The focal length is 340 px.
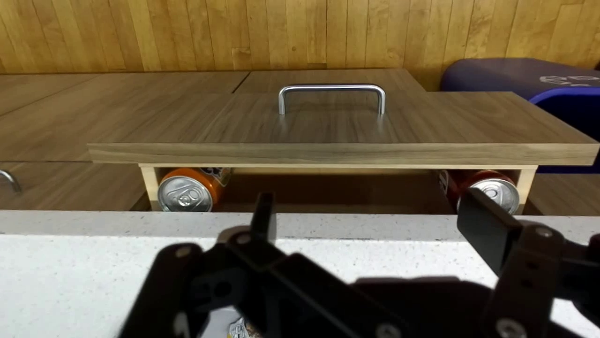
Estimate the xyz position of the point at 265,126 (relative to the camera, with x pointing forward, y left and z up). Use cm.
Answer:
(32.9, 3.6, 3.7)

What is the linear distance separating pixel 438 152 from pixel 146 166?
26.7 cm

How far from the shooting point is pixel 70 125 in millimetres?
622

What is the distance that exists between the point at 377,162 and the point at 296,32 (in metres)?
0.805

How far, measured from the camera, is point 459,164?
291 millimetres

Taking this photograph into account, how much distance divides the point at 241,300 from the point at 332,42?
98.3 centimetres

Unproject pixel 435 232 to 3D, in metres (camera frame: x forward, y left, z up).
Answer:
(0.282, -0.109, -0.055)

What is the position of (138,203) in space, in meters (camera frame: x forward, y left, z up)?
(0.393, 0.189, -0.045)

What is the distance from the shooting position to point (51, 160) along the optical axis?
49.3 centimetres

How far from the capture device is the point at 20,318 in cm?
34.4

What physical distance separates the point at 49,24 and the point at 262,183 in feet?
3.455

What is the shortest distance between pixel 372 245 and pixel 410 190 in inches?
5.28

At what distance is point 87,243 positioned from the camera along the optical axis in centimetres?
29.3

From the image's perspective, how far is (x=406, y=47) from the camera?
0.995 m

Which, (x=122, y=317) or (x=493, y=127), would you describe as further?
(x=122, y=317)

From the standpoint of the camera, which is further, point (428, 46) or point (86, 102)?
point (428, 46)

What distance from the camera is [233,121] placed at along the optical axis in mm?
339

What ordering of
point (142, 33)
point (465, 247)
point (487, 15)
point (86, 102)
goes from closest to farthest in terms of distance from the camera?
point (465, 247) < point (86, 102) < point (487, 15) < point (142, 33)

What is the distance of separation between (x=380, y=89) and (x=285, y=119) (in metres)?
0.098

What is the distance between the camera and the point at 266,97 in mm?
410

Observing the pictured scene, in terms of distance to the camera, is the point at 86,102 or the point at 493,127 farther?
the point at 86,102

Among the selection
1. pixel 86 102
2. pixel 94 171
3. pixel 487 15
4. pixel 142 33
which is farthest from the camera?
pixel 142 33

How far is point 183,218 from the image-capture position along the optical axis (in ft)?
1.013
